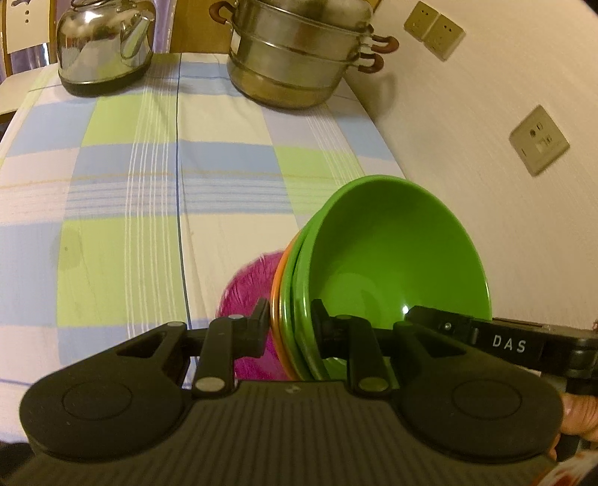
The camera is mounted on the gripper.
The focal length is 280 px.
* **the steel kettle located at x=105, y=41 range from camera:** 32 cm
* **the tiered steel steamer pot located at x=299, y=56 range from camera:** 42 cm
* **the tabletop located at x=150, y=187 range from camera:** 37 cm
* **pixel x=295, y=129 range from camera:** 53 cm
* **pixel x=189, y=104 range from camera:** 47 cm
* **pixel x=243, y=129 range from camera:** 49 cm
